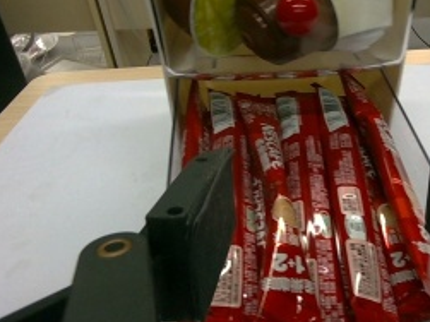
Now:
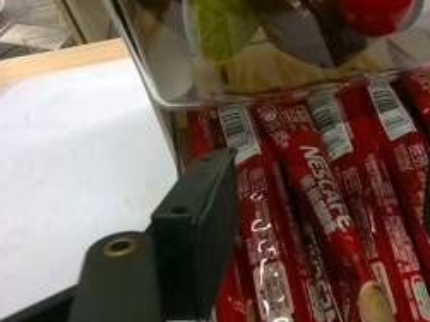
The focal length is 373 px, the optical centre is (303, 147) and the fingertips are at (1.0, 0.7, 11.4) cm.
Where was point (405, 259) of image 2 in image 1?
[318, 200]
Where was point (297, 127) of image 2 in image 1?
[262, 114]
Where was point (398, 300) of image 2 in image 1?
[307, 223]
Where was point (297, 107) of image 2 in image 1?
[267, 103]
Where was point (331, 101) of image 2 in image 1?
[292, 102]
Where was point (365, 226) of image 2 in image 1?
[296, 179]
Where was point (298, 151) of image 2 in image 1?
[259, 126]
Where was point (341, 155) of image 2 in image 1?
[291, 135]
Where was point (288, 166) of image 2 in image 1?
[249, 134]
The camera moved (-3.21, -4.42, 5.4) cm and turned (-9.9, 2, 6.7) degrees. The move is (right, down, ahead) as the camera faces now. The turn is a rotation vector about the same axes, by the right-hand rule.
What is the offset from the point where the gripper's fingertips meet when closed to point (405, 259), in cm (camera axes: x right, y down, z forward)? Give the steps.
Same point in image 1: (318, 200)
Lens distortion: small
Corrected for the turn = (318, 200) rotated by (9.9, -2, -6.7) degrees = (307, 134)
Disparity in y = 134 - 259 = -125 px
Pixels from centre = 134 - 147 = -13 px
Depth = (focal length · move down - pixels from centre · move ahead) / disparity = (373 · (-4.42) - (-13) · 5.4) / (-125) = (-1648.66 - (-70.2)) / (-125) = -1578.46 / (-125) = 12.6 cm
Right of the camera = (x - centre x) · depth / focal length = (405 - 303) · 12.6 / 373 = 3.4 cm
Down from the camera = (y - centre y) · depth / focal length = (259 - 147) · 12.6 / 373 = 3.8 cm
From the fingertips = (right, down, depth) - fingertips = (3.4, 3.8, 12.6) - (1.0, 0.7, 11.4) = (2.4, 3.1, 1.2) cm
Between the fingers? no
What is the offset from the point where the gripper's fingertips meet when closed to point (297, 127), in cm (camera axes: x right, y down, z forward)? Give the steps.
Same point in image 1: (262, 114)
Lens distortion: small
Corrected for the turn = (262, 114) rotated by (9.9, -2, -6.7) degrees = (240, 53)
Disparity in y = 53 - 127 = -74 px
Pixels from centre = 53 - 147 = -94 px
Depth = (focal length · move down - pixels from centre · move ahead) / disparity = (373 · (-4.42) - (-94) · 5.4) / (-74) = (-1648.66 - (-507.6)) / (-74) = -1141.06 / (-74) = 15.4 cm
Right of the camera = (x - centre x) · depth / focal length = (297 - 303) · 15.4 / 373 = -0.2 cm
Down from the camera = (y - centre y) · depth / focal length = (127 - 147) · 15.4 / 373 = -0.8 cm
From the fingertips = (right, down, depth) - fingertips = (-0.2, -0.8, 15.4) - (1.0, 0.7, 11.4) = (-1.2, -1.5, 4.0) cm
Between the fingers? no
